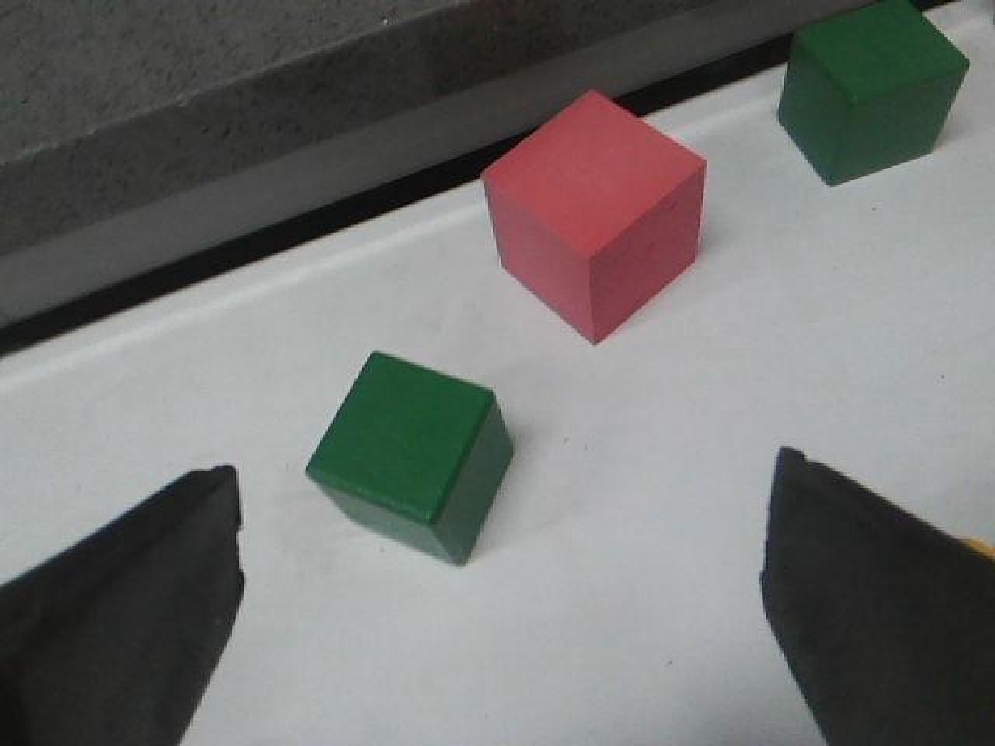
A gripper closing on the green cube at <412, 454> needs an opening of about 65 mm.
